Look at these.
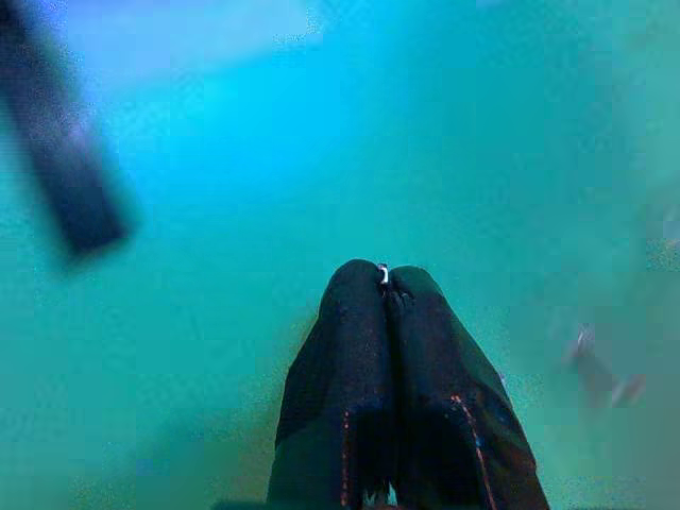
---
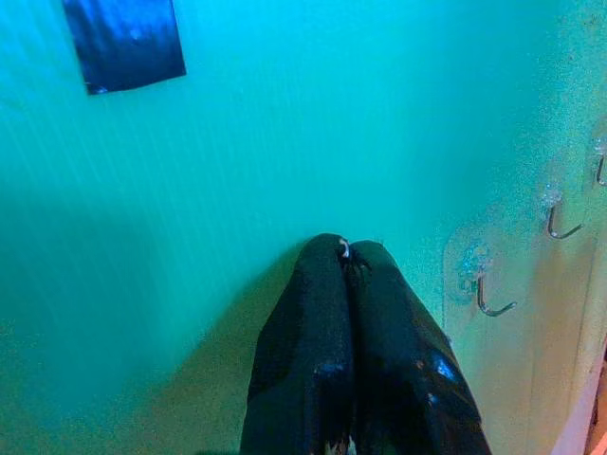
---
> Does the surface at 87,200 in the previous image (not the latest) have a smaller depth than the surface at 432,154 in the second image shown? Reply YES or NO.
YES
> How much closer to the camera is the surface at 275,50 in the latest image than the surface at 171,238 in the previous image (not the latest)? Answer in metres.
0.024 m
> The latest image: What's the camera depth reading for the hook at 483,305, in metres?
About 0.184 m
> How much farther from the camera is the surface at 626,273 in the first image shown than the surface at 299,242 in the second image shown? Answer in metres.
0.072 m
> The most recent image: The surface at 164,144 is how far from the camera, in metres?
About 0.073 m
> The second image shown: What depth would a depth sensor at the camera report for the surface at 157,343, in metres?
About 0.083 m
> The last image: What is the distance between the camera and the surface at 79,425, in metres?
About 0.076 m
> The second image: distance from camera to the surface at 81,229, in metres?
About 0.068 m
